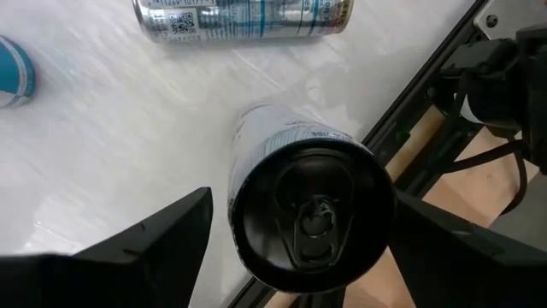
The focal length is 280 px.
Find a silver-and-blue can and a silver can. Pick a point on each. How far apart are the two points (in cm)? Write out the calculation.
Silver-and-blue can: at (18, 74), depth ≈ 18.6 cm
Silver can: at (185, 20), depth ≈ 17.1 cm
Difference in the image plane ≈ 12.1 cm
Depth difference = 18.6 - 17.1 = 1.5 cm
Straight-line distance = √(difference in the image plane² + depth difference²) = √(12.1² + 1.5²) = 12.2 cm
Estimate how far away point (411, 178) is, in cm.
25.6
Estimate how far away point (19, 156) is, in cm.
21.9
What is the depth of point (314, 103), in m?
0.241
